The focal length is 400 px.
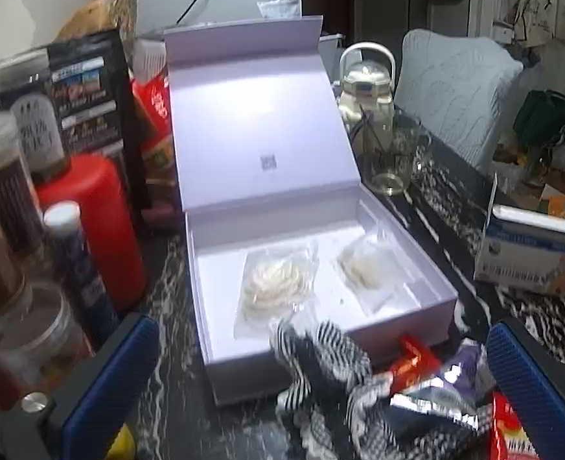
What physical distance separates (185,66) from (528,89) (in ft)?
7.14

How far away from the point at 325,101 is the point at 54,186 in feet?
1.19

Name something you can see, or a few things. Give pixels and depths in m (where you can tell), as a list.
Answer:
- red canister (100, 217): 0.345 m
- open lilac box (405, 269): 0.388 m
- blue-white carton (528, 250): 0.364 m
- glass teapot (372, 100)
- black-and-white checked cloth (340, 386): 0.241 m

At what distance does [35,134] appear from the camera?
0.30m

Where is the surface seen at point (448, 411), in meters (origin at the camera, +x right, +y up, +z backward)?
(0.111, -0.128, -0.239)

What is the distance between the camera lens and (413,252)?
15.24 inches

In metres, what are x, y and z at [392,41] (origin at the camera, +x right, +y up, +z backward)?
(0.954, 1.655, -3.124)

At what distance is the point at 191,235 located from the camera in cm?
45.1

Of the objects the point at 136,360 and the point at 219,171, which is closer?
the point at 136,360

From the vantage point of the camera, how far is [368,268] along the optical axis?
39.9 cm

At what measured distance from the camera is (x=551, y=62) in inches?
71.98

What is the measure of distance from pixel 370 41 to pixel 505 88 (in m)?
3.33

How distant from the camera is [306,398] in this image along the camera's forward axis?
25.3 centimetres

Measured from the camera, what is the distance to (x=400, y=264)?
0.39 m

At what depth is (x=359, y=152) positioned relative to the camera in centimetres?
61.1

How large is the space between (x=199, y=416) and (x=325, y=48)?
2.327 feet

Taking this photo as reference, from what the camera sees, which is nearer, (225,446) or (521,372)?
(521,372)

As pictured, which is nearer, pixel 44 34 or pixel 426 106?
pixel 44 34
